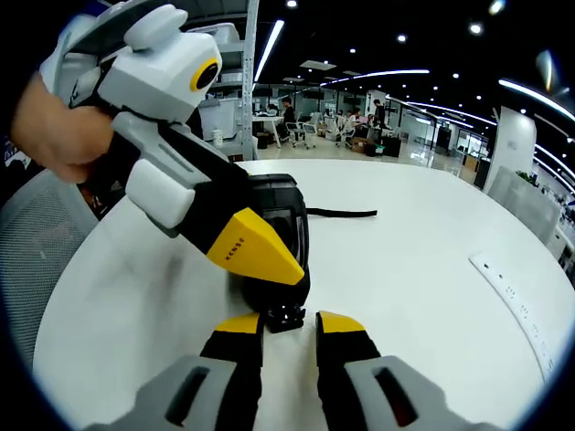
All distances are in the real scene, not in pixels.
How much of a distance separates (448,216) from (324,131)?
5.249 metres

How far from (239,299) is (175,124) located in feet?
0.483

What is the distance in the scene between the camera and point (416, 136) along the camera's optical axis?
15.895 feet

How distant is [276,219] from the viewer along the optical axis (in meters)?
0.111

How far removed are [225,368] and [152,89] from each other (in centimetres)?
13.3

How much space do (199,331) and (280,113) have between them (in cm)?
541.1

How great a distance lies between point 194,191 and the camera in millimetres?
76

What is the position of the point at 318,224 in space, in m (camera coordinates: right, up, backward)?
(0.039, -0.011, -0.240)

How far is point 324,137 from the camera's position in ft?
16.701

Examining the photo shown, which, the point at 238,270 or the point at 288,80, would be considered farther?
the point at 288,80

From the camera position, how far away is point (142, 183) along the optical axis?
0.208 ft

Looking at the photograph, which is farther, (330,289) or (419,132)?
(419,132)

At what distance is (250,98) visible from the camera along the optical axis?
0.790 m

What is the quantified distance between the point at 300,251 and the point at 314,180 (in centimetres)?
28.1

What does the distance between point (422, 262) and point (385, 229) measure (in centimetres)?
7.0

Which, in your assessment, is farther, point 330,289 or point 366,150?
point 366,150

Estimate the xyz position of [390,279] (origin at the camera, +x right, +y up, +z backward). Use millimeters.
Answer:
(99, -62, -160)

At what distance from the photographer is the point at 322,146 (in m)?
4.570

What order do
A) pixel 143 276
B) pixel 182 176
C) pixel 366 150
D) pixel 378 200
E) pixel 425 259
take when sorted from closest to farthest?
pixel 182 176 < pixel 143 276 < pixel 425 259 < pixel 378 200 < pixel 366 150

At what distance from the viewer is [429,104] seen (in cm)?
439.3

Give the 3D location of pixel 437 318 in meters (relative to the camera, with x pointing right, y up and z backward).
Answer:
(0.132, -0.090, -0.114)

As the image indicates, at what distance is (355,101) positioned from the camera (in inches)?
206.21

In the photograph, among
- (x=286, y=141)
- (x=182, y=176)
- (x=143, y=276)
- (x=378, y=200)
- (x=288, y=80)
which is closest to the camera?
(x=182, y=176)
